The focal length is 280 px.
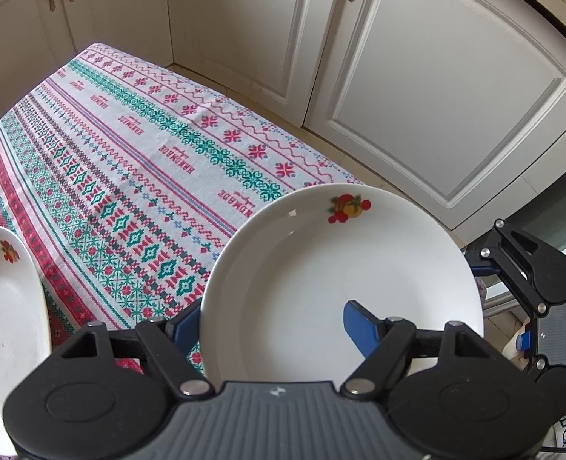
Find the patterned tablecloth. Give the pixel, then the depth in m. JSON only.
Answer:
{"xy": [137, 166], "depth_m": 0.206}

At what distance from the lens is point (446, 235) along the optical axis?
168 mm

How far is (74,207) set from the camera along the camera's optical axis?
0.608 ft

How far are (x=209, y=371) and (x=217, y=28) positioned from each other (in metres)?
0.948

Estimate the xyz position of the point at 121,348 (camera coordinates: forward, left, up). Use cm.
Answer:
(8.3, 5.8, -4.2)

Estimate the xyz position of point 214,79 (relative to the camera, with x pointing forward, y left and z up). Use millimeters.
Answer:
(919, 250, 563)

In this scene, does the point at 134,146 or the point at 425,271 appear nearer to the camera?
the point at 425,271

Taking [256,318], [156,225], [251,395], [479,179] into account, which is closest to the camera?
[251,395]

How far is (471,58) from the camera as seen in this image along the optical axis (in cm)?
39.9

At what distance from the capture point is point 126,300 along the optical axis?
0.534ft

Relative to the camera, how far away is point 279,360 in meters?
0.147

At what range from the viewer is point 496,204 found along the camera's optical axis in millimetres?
603

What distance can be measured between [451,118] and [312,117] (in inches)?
16.54

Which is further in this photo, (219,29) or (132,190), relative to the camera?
(219,29)

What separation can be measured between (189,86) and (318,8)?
479 mm

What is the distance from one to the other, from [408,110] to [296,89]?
328 millimetres

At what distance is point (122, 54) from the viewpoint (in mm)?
278

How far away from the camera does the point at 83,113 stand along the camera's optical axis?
22.7 centimetres
